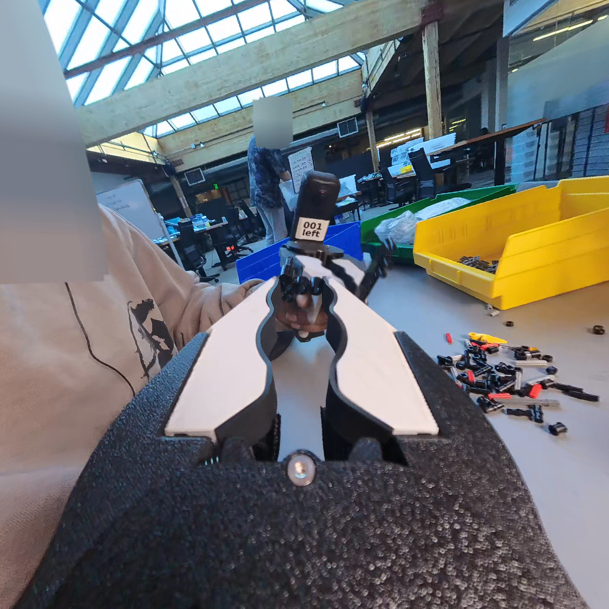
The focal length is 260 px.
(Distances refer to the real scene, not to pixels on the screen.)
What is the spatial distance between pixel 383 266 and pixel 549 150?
20.795 ft

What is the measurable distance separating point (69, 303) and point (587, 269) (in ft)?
1.892

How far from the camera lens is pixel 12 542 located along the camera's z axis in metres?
0.151

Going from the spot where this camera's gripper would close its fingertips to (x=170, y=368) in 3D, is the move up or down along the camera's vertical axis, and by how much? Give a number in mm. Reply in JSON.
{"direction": "down", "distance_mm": 34}

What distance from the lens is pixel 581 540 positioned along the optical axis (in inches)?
5.37

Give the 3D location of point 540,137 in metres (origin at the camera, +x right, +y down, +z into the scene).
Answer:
(4.045, -2.865, 4.383)

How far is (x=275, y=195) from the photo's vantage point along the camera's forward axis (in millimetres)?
2226

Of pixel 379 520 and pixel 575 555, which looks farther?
pixel 575 555

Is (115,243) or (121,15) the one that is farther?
(121,15)

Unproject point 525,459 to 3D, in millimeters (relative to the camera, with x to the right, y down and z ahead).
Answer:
(153, 107, 177)

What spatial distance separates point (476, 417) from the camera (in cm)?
6.6

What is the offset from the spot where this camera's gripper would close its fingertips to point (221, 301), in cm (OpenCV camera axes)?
(-13.4, 1.0, 25.8)

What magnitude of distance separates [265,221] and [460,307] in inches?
87.71

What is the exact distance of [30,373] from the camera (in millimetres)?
191

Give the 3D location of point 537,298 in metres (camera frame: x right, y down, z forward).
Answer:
(0.300, -0.008, 0.329)

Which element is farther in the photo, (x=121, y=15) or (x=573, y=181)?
(x=121, y=15)

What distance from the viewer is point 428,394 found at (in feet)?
0.235

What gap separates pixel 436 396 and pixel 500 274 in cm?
31.2

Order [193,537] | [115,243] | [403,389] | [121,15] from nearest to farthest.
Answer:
1. [193,537]
2. [403,389]
3. [115,243]
4. [121,15]

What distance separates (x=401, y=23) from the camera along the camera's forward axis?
13.809 feet

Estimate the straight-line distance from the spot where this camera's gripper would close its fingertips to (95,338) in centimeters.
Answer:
22.9

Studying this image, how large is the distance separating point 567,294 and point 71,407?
553 mm

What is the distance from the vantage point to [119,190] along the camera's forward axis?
2.786 meters

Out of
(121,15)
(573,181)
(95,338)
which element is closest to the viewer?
(95,338)

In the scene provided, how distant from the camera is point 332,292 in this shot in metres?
0.119

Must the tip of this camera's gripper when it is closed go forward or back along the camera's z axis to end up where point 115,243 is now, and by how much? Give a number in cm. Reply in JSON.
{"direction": "forward", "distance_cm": 16.4}

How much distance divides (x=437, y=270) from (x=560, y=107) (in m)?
5.807
